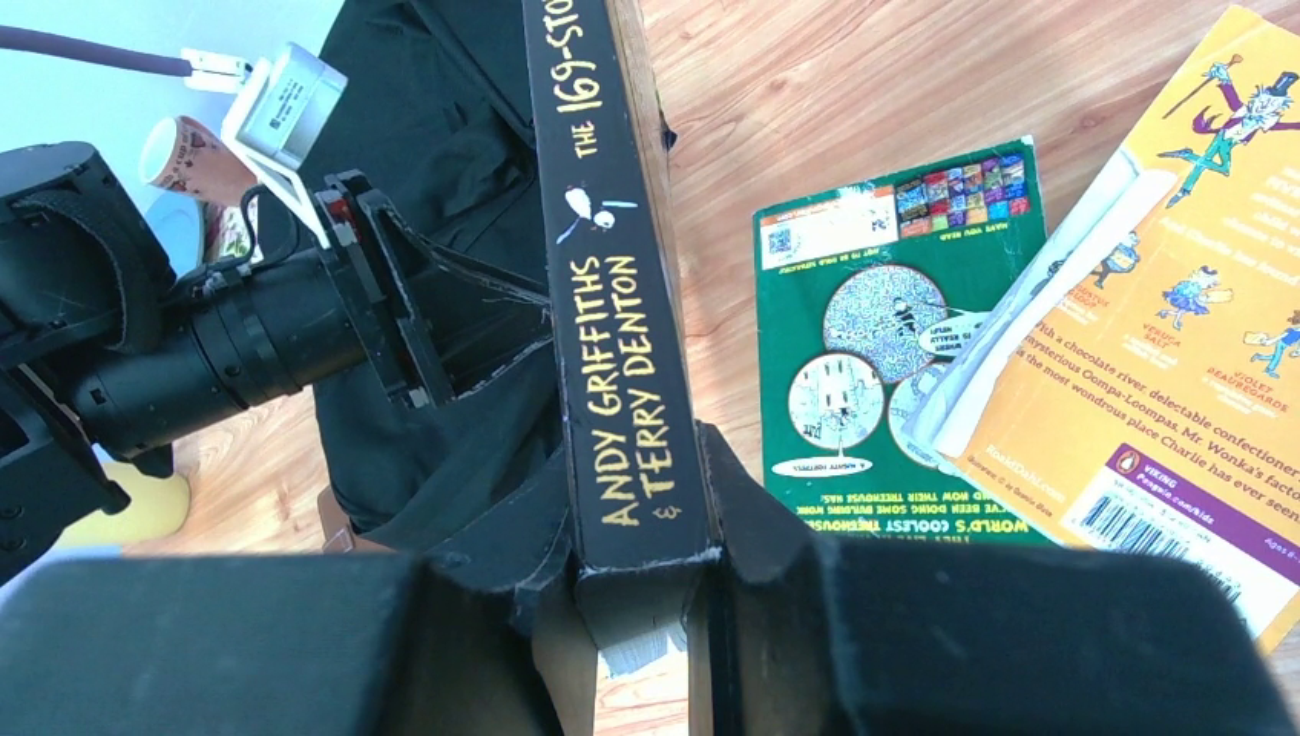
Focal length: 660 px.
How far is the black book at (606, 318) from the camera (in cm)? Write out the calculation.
Real size ≈ 1.8 cm
Opposite edges: (555, 323), (677, 312)
Apparent size = sqrt((677 - 555)^2 + (323 - 312)^2) = 122 px
Depth = focal length * real size / apparent size = 660 * 1.8 / 122 = 9.7 cm
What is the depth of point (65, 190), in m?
0.222
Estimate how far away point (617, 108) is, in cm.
11.2
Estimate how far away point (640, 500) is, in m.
0.088
